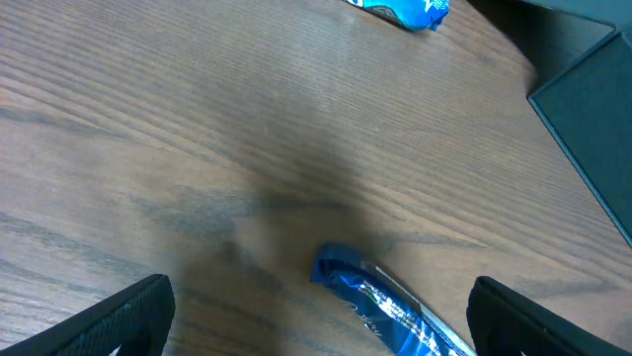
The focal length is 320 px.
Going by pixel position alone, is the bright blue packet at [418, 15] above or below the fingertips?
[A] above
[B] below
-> [A] above
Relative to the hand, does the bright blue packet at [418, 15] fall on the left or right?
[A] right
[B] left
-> [A] right
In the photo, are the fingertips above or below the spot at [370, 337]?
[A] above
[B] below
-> [A] above
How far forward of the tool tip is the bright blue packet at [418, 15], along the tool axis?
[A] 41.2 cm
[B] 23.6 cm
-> [B] 23.6 cm
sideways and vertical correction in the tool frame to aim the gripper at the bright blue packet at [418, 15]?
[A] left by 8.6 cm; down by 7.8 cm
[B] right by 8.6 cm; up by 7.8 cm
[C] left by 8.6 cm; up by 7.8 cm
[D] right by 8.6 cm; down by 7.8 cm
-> [B] right by 8.6 cm; up by 7.8 cm
